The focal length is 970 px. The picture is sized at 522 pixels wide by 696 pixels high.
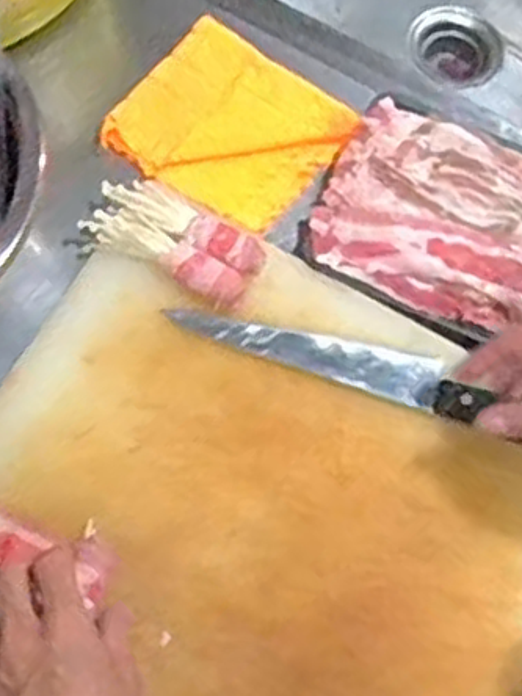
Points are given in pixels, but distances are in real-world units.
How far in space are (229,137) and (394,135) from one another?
0.399 ft

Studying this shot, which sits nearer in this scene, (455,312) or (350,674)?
(350,674)

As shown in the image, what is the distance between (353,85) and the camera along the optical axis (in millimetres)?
784

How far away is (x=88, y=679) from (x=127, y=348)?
0.23 m

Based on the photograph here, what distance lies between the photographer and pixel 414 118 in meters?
0.72

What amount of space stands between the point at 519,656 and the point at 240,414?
8.92 inches

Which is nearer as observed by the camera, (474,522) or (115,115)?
(474,522)

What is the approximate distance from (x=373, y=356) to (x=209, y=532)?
16.0 cm

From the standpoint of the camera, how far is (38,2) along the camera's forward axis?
72.6 centimetres

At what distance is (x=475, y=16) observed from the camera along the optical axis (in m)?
1.16

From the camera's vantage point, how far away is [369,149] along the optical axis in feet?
2.31

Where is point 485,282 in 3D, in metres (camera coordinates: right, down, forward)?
(0.155, -0.046, 0.682)

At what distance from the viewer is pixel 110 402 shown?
25.54 inches

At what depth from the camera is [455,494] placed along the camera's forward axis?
2.099 feet

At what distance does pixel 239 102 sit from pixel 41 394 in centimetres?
26.6

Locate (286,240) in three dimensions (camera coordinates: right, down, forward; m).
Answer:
(0.018, -0.080, 0.717)

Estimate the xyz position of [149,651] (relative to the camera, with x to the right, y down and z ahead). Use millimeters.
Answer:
(-68, 185, 605)

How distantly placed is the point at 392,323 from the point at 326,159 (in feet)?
0.44

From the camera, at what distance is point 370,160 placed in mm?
702

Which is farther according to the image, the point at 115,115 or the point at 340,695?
the point at 115,115

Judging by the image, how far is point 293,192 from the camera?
2.358 ft
